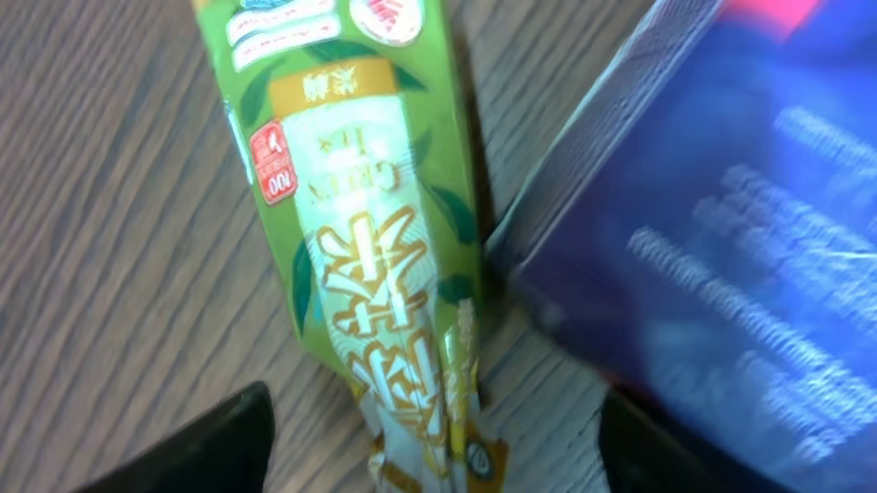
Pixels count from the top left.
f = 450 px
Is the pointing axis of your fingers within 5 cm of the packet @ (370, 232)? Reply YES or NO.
YES.

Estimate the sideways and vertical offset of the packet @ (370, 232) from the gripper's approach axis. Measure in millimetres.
Left: 14 mm, up: 33 mm.

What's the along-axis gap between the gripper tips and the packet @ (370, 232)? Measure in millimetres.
~17 mm.

